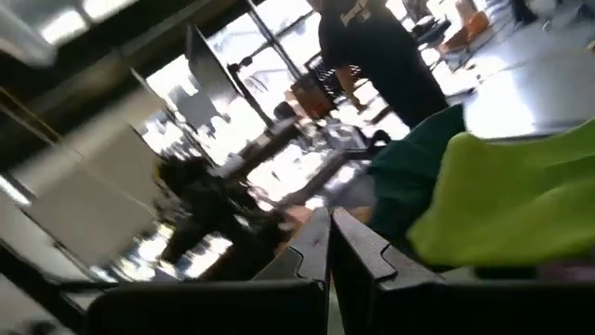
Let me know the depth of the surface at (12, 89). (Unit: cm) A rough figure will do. 296 centimeters.
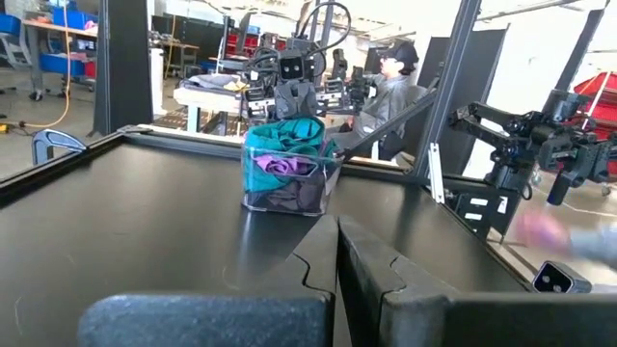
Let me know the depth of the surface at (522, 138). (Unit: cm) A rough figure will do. 78 centimeters.
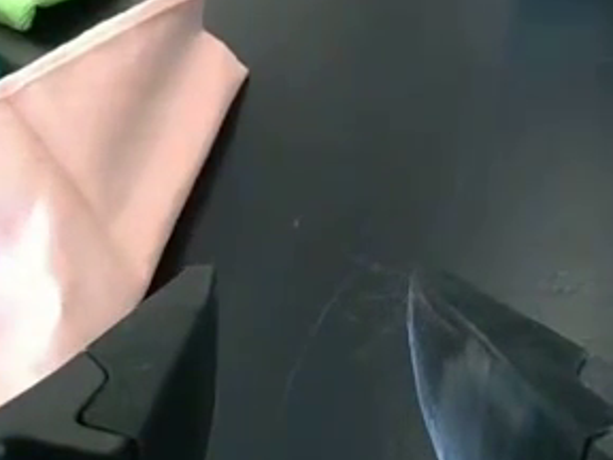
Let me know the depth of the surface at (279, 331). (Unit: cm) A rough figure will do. 26 centimeters.
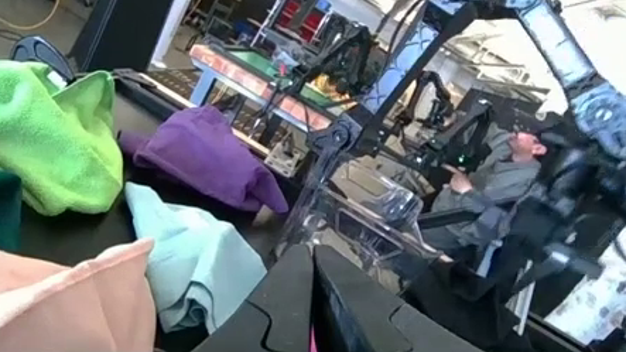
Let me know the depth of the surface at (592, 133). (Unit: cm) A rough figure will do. 57 centimeters.
